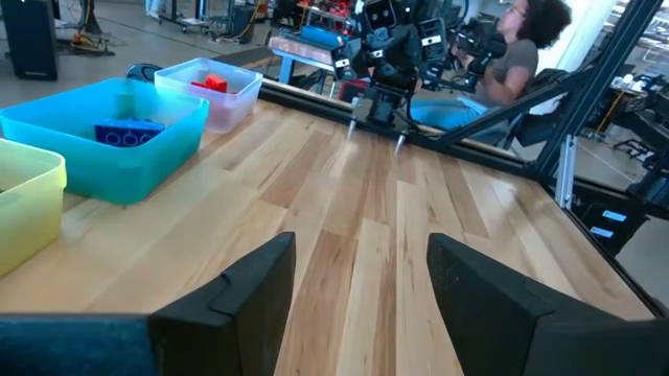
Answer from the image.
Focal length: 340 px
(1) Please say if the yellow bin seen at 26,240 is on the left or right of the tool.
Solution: Left
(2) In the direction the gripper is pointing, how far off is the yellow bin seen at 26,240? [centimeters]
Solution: ~11.7 centimeters
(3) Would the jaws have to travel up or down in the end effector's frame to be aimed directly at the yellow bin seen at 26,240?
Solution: Down
